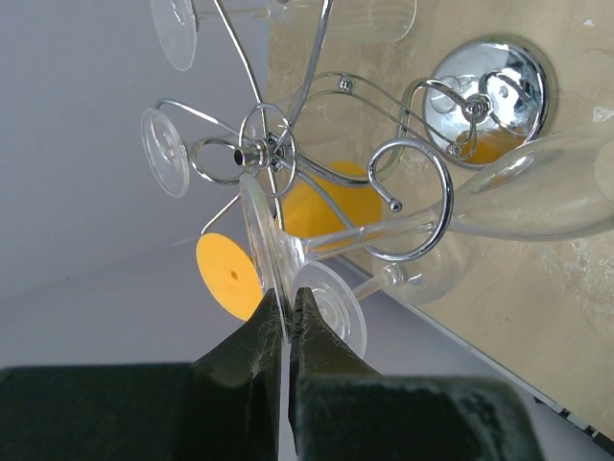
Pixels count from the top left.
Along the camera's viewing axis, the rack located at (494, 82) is 40.1 cm out.
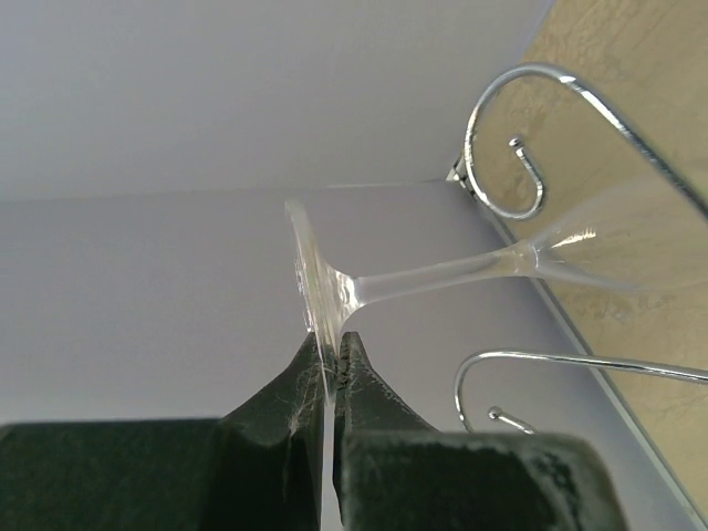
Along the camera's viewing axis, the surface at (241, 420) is 7.3 cm out.
